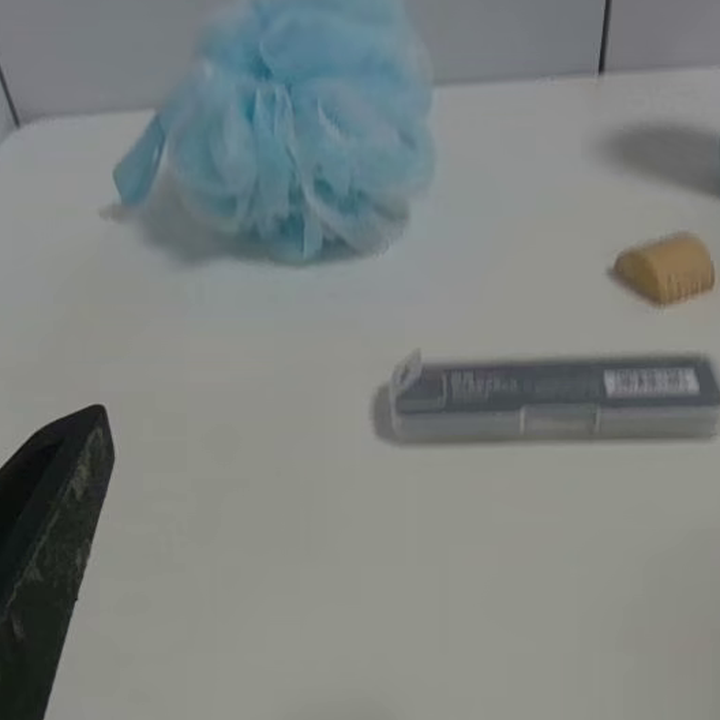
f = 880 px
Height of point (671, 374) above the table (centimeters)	1.6
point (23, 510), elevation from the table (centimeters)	16.5
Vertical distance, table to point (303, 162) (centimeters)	5.7
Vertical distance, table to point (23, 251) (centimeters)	0.0
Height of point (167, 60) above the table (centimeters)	2.4
